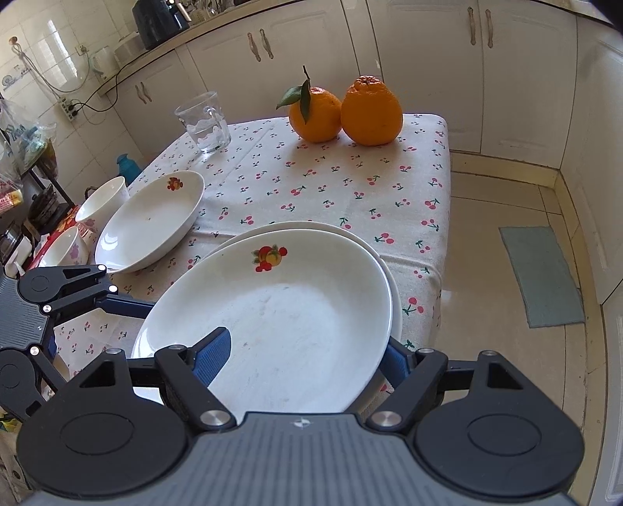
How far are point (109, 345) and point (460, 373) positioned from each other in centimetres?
31.7

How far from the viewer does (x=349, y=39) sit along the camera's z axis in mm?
784

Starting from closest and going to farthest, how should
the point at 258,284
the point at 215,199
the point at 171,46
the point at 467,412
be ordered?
the point at 467,412
the point at 258,284
the point at 215,199
the point at 171,46

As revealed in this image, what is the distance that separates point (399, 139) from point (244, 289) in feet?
0.952

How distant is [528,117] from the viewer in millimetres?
707

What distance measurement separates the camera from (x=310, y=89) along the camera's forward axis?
12.91 inches

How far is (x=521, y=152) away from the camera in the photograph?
2.736ft

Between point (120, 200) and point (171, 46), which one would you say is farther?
point (171, 46)

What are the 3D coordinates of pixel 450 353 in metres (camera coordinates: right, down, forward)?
(0.385, 0.224, 0.663)

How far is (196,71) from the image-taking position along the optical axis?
1.080 meters

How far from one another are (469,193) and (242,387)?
1.114m

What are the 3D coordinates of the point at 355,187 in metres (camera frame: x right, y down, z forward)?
(0.057, -0.086, 0.301)

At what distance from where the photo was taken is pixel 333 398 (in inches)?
4.91

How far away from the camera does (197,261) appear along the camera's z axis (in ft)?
0.966

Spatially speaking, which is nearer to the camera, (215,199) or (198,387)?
(198,387)

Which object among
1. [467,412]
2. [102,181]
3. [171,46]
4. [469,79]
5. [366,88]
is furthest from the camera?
[102,181]

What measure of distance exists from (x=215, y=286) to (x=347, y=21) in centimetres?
103.4

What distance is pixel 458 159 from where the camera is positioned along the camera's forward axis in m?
1.002

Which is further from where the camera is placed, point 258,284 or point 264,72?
point 264,72

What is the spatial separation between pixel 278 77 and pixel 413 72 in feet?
1.797

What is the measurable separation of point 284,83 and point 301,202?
3.299 feet

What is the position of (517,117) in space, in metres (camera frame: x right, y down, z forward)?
(0.785, -0.549, 0.732)

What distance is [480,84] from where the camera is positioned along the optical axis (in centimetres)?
71.8
